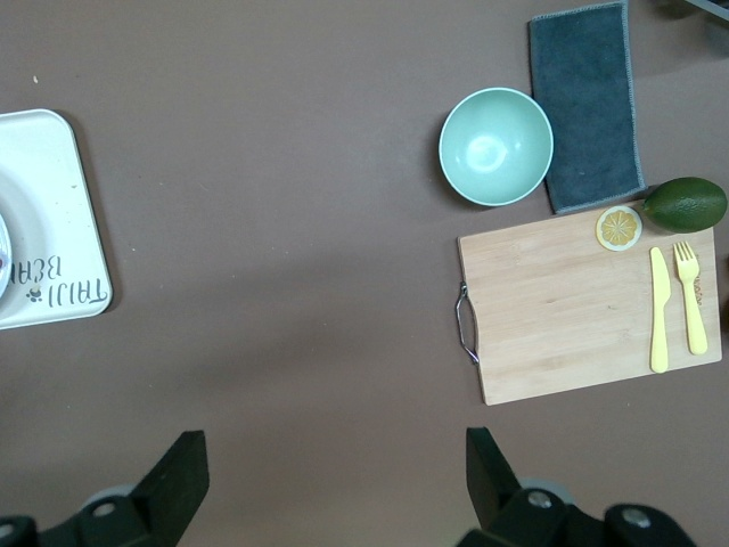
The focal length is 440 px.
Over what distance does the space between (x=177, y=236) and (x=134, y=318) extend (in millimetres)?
128

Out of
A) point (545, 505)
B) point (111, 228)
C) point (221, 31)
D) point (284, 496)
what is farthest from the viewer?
point (284, 496)

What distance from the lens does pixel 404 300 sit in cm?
59.0

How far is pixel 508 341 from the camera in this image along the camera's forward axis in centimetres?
58.9

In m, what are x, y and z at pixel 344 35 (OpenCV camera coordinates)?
(-0.028, -0.293, 0.536)

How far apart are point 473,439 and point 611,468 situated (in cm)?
62.4

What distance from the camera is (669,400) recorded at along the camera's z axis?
612 mm

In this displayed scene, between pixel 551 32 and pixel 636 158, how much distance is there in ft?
0.628

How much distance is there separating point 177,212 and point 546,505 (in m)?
0.567

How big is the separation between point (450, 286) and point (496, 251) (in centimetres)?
7.4

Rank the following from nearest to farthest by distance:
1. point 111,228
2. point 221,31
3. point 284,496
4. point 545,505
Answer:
point 545,505, point 221,31, point 111,228, point 284,496

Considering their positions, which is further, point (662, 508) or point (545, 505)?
point (662, 508)

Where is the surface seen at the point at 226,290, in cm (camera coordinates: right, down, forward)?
(-18.8, 2.0, 58.6)

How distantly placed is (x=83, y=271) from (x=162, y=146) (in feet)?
0.649

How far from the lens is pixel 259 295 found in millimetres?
588

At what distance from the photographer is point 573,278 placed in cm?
57.6

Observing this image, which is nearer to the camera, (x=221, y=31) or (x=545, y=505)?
(x=545, y=505)

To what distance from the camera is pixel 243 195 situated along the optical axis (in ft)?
1.859

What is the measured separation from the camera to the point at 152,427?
61.6 centimetres

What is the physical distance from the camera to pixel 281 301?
589 mm

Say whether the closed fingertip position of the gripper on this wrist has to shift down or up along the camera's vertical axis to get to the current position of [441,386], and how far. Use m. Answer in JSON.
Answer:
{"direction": "down", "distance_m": 0.094}

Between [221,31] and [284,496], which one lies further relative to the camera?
[284,496]

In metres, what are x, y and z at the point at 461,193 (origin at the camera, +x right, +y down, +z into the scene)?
(0.112, -0.097, 0.521)

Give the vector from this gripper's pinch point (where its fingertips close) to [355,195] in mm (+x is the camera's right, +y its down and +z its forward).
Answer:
(-3, -162, 404)

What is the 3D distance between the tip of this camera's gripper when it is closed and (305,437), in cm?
49.1

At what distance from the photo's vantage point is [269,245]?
1.894 ft

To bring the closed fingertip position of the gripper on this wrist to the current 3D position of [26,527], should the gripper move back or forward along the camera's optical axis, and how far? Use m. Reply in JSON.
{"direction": "back", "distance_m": 0.067}
